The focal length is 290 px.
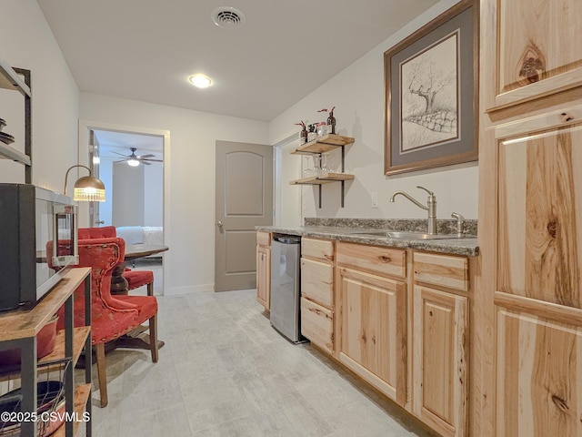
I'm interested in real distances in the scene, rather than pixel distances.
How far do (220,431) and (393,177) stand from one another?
6.38 ft

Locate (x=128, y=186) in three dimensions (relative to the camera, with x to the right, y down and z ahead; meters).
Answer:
(-3.91, -0.78, 7.01)

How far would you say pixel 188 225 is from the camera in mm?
3922

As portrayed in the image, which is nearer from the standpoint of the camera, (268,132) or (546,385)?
(546,385)

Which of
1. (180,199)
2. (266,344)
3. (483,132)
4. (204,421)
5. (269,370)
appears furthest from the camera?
(180,199)

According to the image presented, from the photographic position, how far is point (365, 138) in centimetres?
252

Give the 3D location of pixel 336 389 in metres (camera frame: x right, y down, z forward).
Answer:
(0.27, 1.02, 1.74)

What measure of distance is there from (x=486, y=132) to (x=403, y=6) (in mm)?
1442

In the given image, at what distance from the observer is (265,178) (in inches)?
168

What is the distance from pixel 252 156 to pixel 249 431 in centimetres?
340

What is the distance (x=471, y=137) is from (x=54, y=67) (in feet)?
10.2

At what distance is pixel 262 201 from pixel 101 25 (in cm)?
260

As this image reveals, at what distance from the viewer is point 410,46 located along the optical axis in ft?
6.81

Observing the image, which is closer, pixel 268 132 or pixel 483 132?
pixel 483 132

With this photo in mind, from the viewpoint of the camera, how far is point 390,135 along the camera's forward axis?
7.38 feet

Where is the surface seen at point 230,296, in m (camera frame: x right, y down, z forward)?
(-0.79, 1.01, 3.79)

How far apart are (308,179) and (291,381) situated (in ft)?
5.85

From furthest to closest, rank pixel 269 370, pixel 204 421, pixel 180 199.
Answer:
pixel 180 199 → pixel 269 370 → pixel 204 421

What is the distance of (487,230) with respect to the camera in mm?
1033

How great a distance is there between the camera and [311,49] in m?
2.48

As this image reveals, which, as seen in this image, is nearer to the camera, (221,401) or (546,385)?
(546,385)

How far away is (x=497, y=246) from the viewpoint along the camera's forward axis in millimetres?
1006

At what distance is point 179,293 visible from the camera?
3.83m
